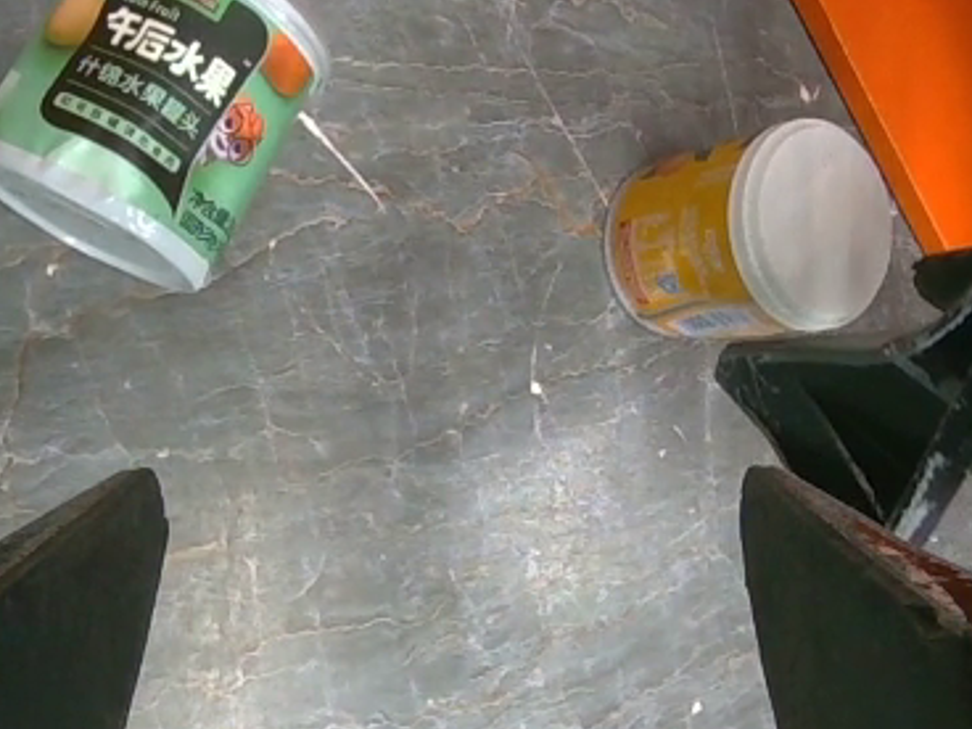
Input: With a horizontal ruler's zero at the left edge of the photo, which has the larger reading, the yellow-labelled can at (754, 231) or the green-labelled can at (149, 99)?
Output: the yellow-labelled can
Input: If you read the photo like a line of Hebrew text, does the yellow-labelled can at (754, 231) come before or after the middle?
Output: before
